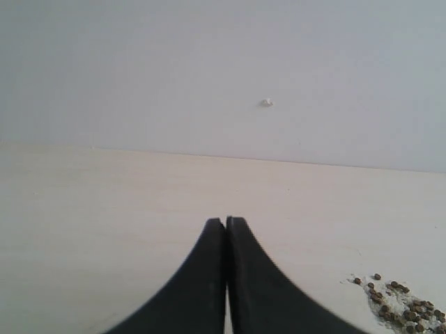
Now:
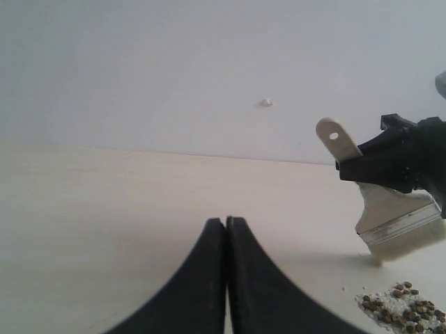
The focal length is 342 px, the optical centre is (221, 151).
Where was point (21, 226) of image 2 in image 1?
[22, 228]
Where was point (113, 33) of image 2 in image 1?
[112, 34]
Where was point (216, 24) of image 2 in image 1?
[215, 25]
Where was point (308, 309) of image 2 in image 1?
on the gripper
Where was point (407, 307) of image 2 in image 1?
[406, 307]
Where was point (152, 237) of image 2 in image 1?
[153, 238]
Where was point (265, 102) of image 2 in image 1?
[265, 102]
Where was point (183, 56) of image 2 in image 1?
[183, 57]
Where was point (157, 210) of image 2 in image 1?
[158, 211]
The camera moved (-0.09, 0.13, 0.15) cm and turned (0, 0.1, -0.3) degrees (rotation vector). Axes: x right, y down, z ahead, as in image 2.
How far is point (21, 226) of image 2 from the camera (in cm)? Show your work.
In image 1: (22, 228)
Lens distortion: small
With the camera's turn undone = (22, 228) rotated by (0, -0.1, 0.3) degrees = (21, 227)
Disparity in y = 227 - 226 = 1 px, too small to triangulate
Depth ~ 43.9 cm
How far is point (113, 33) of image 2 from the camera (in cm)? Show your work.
In image 1: (112, 34)
Lens distortion: small
With the camera's turn undone = (112, 34) rotated by (0, -0.1, 0.3) degrees = (112, 33)
Disparity in x = 112 - 113 = -1 px, too small to triangulate
Depth ~ 59.4 cm
